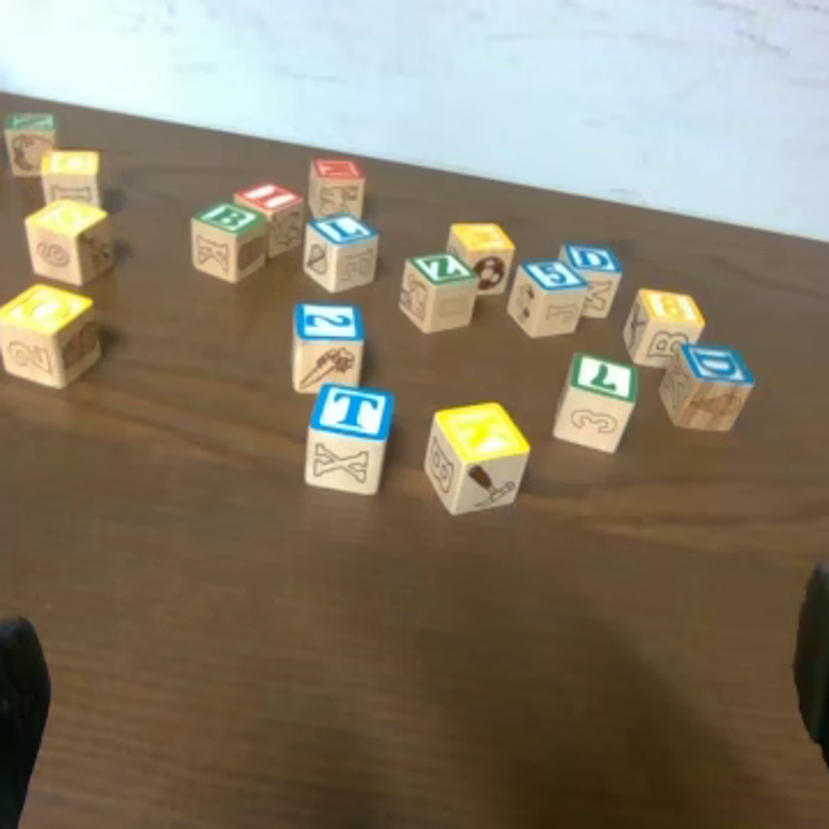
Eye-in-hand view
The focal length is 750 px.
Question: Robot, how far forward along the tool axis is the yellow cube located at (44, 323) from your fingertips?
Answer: 22.1 centimetres

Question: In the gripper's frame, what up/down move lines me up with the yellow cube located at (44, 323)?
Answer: Down: 2.4 centimetres

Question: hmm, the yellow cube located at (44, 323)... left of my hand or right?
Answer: Left

